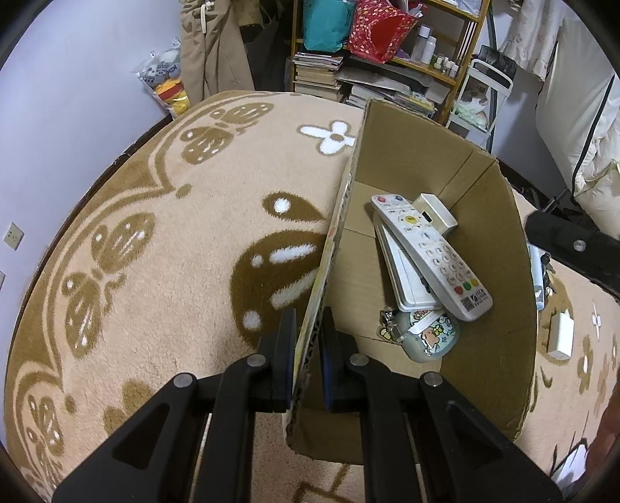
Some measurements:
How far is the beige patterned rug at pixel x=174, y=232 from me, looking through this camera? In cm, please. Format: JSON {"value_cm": 22.4}
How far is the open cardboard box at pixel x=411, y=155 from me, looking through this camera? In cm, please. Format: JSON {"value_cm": 20.7}
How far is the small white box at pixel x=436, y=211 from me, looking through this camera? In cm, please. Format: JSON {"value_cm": 21.5}
